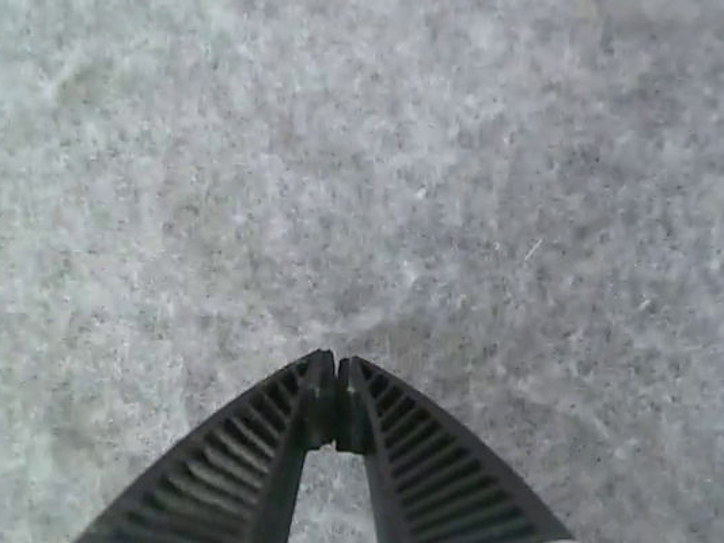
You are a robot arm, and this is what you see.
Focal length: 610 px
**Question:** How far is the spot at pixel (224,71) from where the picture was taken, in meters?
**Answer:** 0.152 m.

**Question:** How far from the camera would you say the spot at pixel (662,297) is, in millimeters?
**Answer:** 138 mm.

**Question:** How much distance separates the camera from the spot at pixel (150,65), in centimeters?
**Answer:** 15.3 cm.

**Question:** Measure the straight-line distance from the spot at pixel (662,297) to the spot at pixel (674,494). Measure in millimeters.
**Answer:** 43 mm.

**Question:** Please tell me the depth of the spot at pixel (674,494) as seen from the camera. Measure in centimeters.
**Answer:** 13.2 cm.

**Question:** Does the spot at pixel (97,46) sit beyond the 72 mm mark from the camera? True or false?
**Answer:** True.

